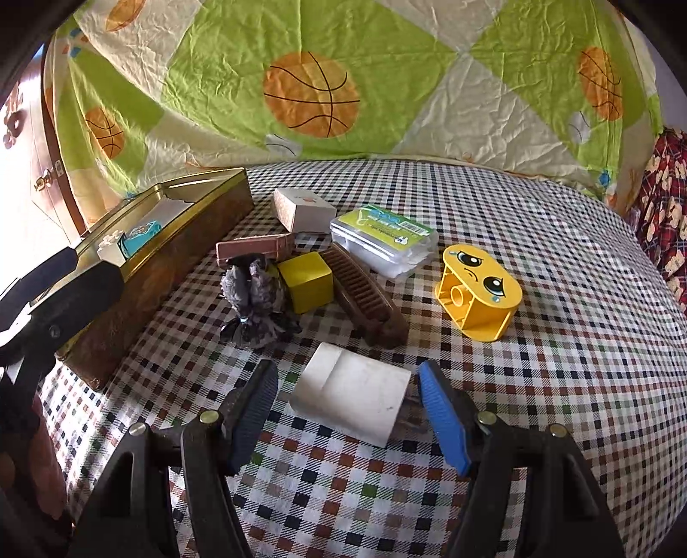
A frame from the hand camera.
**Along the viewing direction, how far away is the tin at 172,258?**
roughly 0.19 metres

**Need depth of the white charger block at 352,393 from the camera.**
roughly 0.10 metres

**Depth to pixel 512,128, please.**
roughly 0.31 metres

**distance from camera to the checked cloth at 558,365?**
roughly 0.12 metres

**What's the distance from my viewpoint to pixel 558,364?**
roughly 0.12 metres

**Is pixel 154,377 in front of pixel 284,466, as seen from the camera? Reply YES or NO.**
NO

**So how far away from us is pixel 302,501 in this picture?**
roughly 0.09 metres

